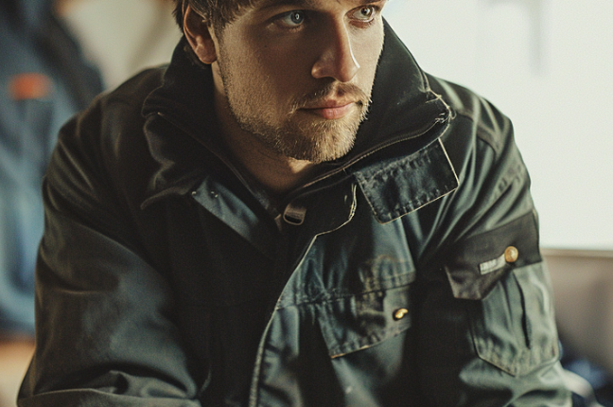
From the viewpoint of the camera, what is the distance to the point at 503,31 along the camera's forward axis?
2.16 meters

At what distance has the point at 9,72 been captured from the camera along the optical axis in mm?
2210

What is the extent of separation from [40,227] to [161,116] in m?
1.38

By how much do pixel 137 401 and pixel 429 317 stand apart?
34 cm

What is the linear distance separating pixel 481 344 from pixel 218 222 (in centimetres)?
32

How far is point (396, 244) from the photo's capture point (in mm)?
1006

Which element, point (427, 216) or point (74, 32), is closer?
point (427, 216)

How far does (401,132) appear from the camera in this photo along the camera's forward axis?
0.96 m

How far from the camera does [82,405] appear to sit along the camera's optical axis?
0.90 metres

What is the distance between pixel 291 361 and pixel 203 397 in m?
0.12

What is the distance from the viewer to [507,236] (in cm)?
100

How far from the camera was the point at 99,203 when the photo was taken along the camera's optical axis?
1.01 m

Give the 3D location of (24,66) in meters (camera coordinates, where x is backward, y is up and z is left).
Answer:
(-2.24, 0.36, 0.73)

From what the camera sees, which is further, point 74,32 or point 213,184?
point 74,32

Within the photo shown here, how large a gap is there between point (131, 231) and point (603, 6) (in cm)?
145

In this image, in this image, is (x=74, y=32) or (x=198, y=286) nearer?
(x=198, y=286)

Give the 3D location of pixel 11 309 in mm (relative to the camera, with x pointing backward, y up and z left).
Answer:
(-2207, -268, 751)

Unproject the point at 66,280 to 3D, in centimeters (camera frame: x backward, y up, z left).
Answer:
(-97, -9, 27)

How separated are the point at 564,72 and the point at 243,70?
1.36m

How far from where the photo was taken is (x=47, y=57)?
7.47ft

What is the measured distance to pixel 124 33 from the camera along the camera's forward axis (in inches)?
94.5
